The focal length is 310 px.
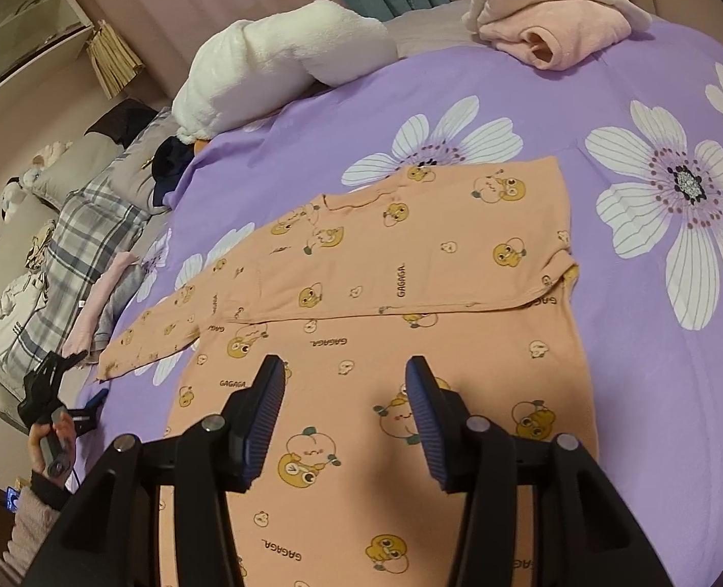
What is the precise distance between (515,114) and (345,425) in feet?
1.165

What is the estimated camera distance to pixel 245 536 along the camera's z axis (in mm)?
159

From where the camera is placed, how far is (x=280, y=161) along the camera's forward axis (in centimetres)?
48.2

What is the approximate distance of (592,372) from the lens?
0.456ft

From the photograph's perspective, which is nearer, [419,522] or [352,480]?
[419,522]

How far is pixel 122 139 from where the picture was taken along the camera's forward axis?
3.015 ft

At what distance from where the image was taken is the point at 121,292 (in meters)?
0.505

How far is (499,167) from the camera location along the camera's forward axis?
0.831 feet

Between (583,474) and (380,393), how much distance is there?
14.6 cm

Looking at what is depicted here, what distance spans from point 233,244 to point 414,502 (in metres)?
0.394

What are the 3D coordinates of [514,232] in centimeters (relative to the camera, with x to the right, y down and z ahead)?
(11.3, -4.4, 20.7)

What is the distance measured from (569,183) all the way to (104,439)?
0.641m

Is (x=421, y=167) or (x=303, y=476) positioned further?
(x=421, y=167)

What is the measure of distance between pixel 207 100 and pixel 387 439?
581mm

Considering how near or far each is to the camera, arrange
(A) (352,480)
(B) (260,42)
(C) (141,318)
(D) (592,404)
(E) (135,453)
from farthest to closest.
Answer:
(C) (141,318), (B) (260,42), (A) (352,480), (D) (592,404), (E) (135,453)

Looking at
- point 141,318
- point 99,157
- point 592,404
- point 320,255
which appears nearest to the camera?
point 592,404

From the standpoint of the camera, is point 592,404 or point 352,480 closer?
point 592,404

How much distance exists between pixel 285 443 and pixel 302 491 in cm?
3.9

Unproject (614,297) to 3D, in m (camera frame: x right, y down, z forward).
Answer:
(0.163, 0.004, 0.152)

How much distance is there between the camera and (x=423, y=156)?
32.6cm

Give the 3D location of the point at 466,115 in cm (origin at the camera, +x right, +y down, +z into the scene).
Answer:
(12.8, -21.2, 31.8)

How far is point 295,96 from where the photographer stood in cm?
48.0

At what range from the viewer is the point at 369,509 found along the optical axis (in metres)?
0.149
